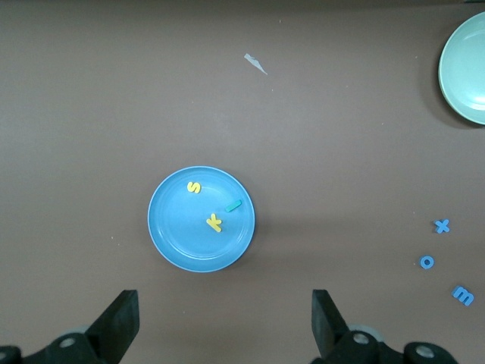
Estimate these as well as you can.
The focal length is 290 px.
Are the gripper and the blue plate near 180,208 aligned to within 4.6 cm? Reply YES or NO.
NO.
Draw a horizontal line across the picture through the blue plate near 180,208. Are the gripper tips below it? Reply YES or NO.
YES.
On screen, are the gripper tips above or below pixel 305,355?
Above.
